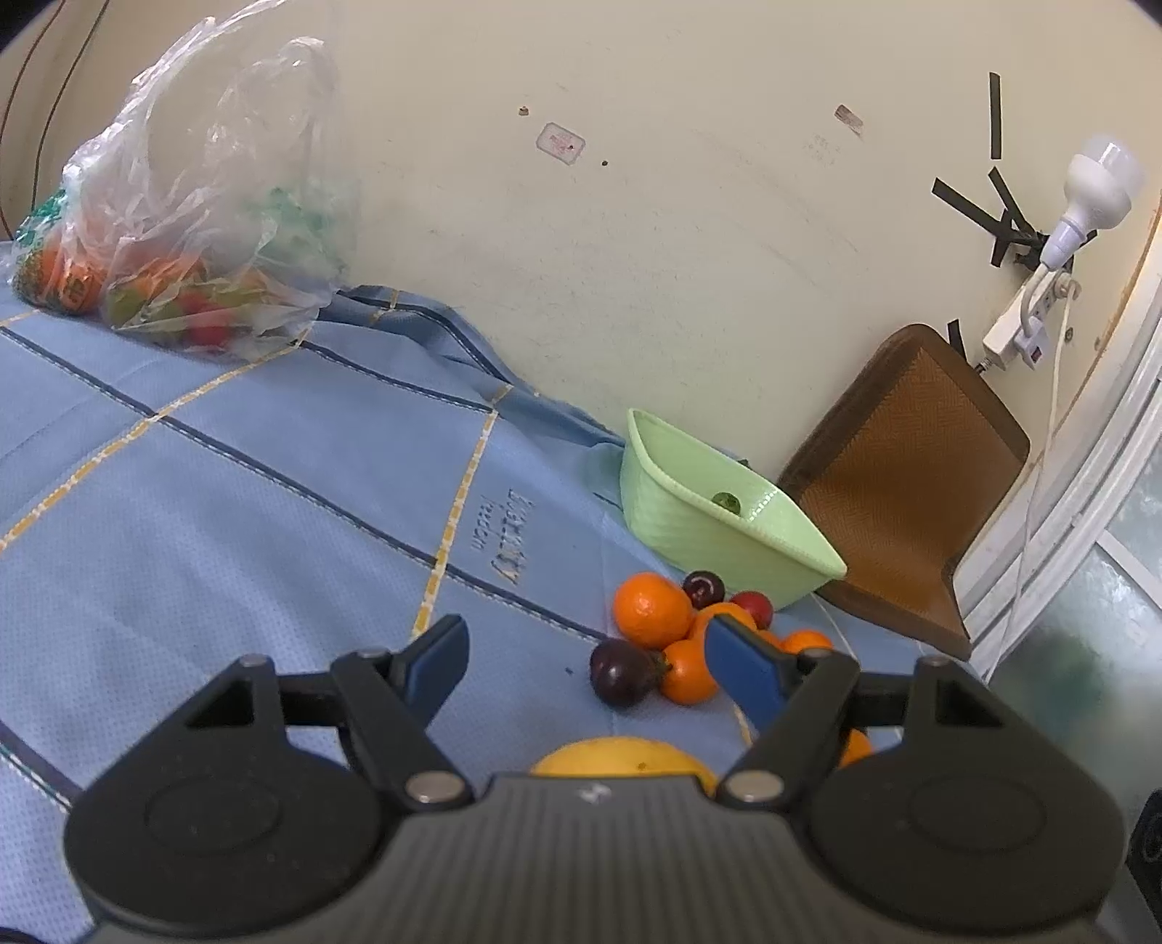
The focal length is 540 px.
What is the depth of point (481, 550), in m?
0.258
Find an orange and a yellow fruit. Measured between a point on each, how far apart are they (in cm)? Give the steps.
Orange: at (651, 608), depth: about 25.0 cm
Yellow fruit: at (599, 755), depth: about 13.2 cm
Gap across the image: about 3.1 cm
Depth gap = 25.0 - 13.2 = 11.8 cm
Total distance = sqrt(gap across the image^2 + depth gap^2) = sqrt(3.1^2 + 11.8^2) = 12.2 cm
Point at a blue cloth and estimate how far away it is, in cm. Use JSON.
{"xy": [191, 513], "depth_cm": 16.8}
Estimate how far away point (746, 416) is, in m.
0.512
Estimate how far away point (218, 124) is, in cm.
20.0
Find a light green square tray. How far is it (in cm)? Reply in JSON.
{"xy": [768, 549], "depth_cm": 33.3}
